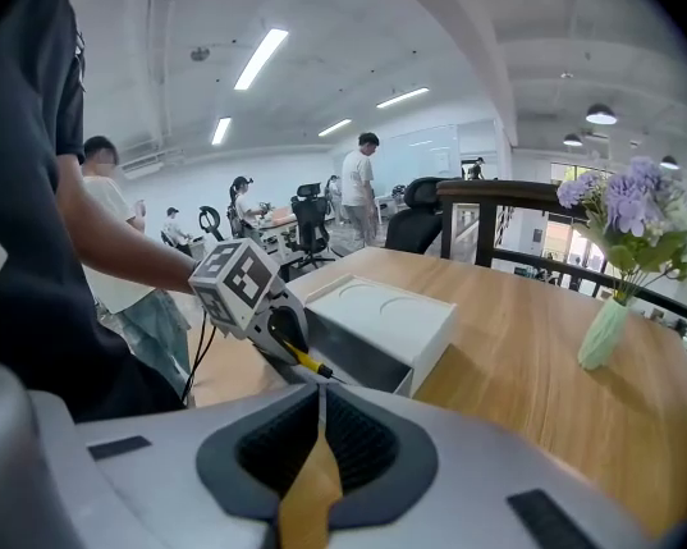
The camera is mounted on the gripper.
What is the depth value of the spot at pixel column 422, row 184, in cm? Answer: About 80.6 cm.
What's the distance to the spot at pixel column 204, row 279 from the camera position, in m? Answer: About 0.170 m.
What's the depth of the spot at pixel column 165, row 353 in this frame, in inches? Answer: About 32.5 in.
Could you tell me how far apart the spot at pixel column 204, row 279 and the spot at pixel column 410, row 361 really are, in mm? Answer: About 252 mm.
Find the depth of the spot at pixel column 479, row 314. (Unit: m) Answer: About 0.375 m.
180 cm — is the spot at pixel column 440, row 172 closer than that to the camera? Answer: Nope.
